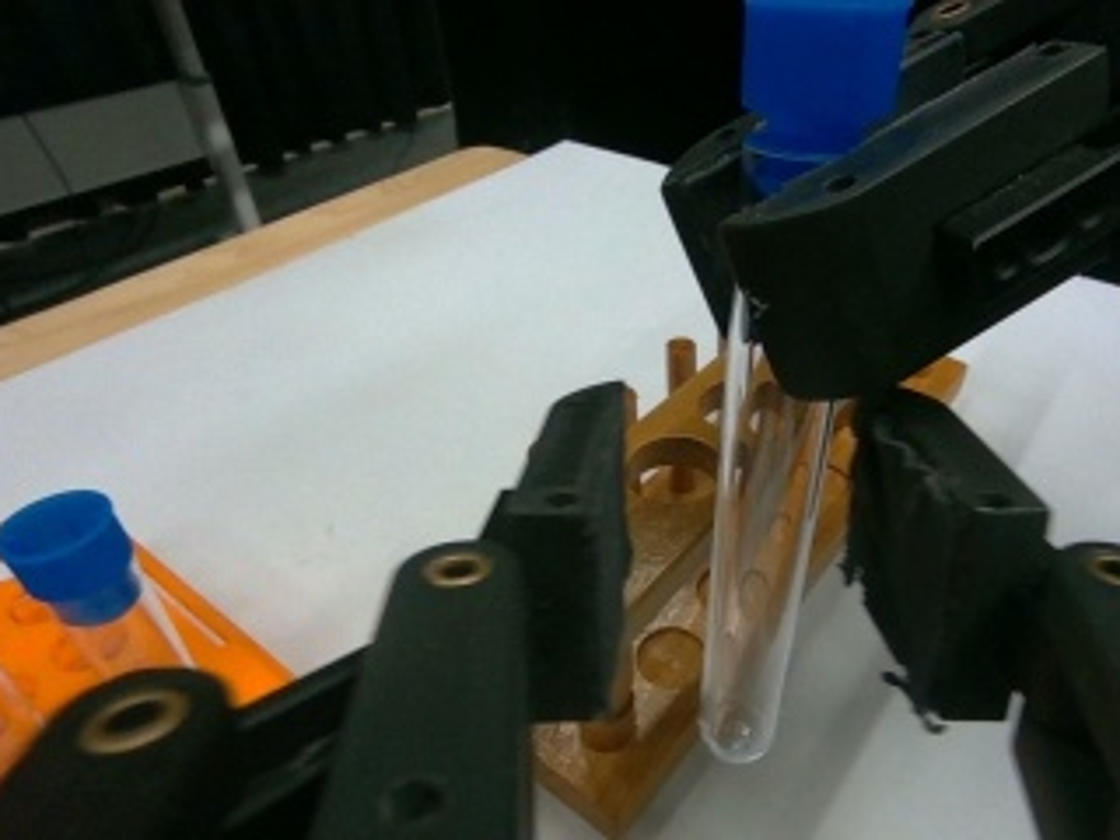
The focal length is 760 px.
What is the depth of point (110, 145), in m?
1.476
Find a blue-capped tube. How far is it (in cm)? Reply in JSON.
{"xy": [824, 43], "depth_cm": 7.8}
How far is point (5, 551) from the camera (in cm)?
11.7
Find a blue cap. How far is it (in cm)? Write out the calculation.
Position in the image: (61, 540)
Edges: (38, 500), (103, 620)
Span in pixels = √((103 - 38)² + (620 - 500)²) = 136 px
Actual span ≈ 2.2 cm
Distance = focal length · actual span / span in pixels = 760 · 2.2 / 136 = 12.3 cm
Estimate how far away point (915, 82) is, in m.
0.101
